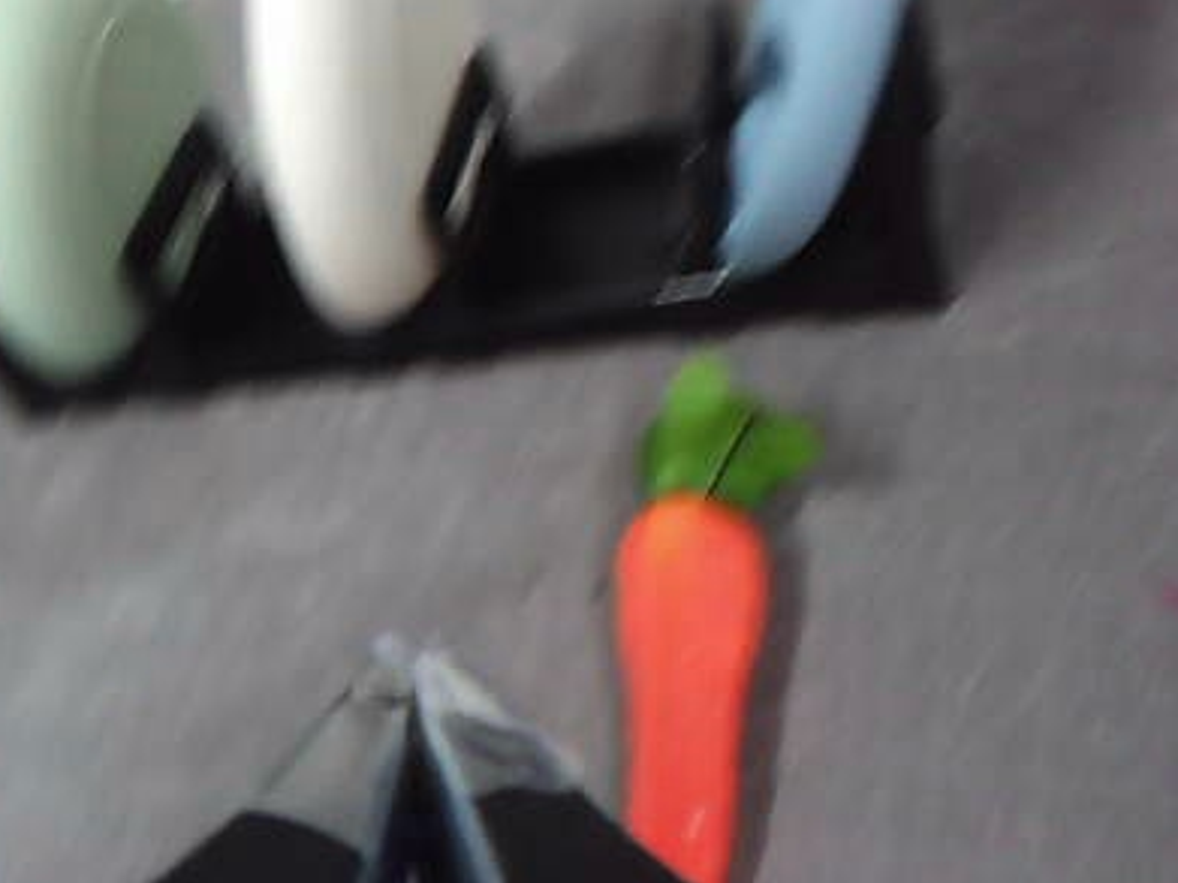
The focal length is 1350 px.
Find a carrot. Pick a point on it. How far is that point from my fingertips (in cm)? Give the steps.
Where the fingertips would meet: pixel (414, 685), depth ≈ 13.4 cm
Carrot: pixel (688, 571), depth ≈ 37.7 cm
Ahead = object depth - fingertip depth = 37.7 - 13.4 = 24.3 cm
Right of the fingertips ≈ 7.6 cm
Down from the fingertips ≈ 1.5 cm
Distance = √(ahead² + right² + down²) = √(24.3² + 7.6² + 1.5²) = 25.5 cm
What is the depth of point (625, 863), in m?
0.091
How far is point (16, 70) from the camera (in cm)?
45.7
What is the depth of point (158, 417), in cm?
59.1
